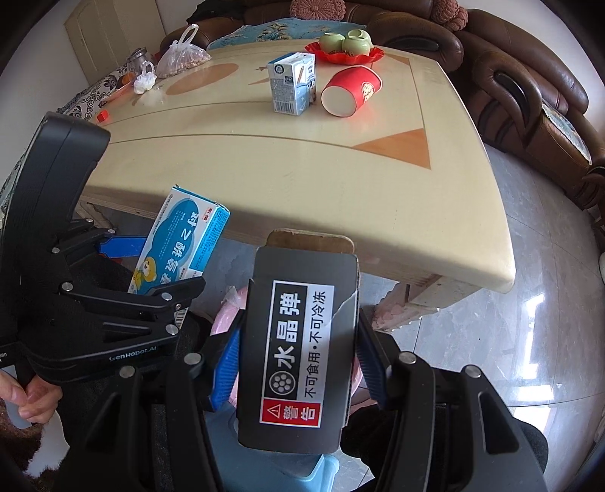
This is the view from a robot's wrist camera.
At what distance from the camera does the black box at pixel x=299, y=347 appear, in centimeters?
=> I'd estimate 9.5 cm.
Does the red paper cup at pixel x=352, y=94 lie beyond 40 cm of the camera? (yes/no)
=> No
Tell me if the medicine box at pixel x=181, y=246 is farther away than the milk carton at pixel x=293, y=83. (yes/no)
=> No
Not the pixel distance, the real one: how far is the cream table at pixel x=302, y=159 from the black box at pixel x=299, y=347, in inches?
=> It comes to 8.5 in.
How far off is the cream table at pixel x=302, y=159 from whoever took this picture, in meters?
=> I'd say 0.249 m.
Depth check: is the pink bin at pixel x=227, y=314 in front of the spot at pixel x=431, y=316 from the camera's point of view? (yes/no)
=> Yes
